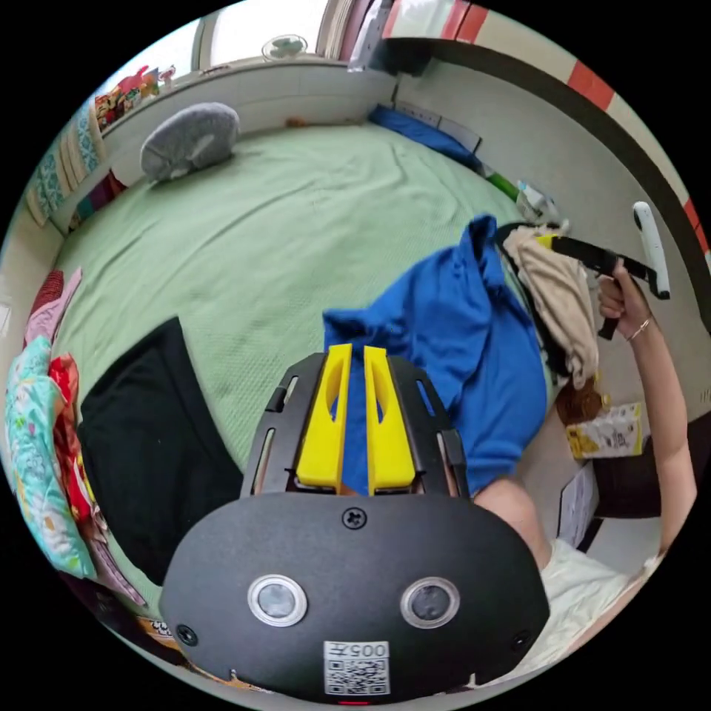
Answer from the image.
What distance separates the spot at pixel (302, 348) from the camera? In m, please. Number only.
0.320
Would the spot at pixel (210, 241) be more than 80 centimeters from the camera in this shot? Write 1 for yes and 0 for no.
0
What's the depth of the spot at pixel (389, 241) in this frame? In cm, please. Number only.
41.8
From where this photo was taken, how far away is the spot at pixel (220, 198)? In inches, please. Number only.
16.5
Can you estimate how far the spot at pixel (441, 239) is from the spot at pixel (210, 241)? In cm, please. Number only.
54.7
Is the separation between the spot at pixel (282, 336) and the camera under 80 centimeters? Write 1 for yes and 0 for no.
1
